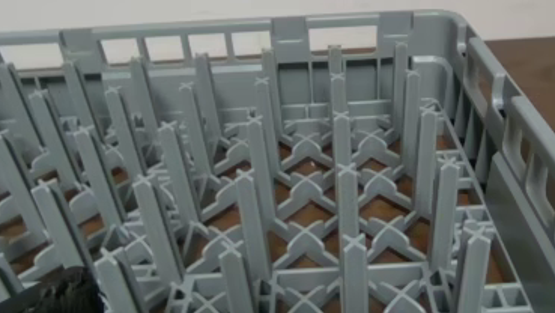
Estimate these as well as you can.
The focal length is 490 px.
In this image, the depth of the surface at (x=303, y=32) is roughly 0.415 metres.
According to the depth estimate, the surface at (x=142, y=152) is 0.391 metres from the camera.
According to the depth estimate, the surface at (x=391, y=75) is 0.440 metres from the camera.
